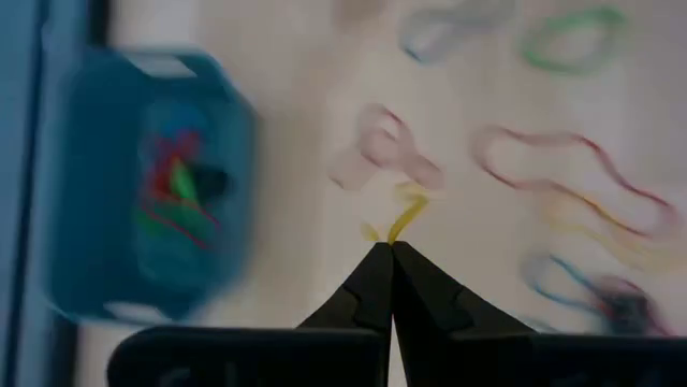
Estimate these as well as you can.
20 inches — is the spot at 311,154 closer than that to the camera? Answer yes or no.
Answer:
yes
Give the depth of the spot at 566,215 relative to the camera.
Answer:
10 inches
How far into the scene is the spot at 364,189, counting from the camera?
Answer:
12 inches
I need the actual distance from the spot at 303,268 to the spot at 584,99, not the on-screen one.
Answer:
10 inches
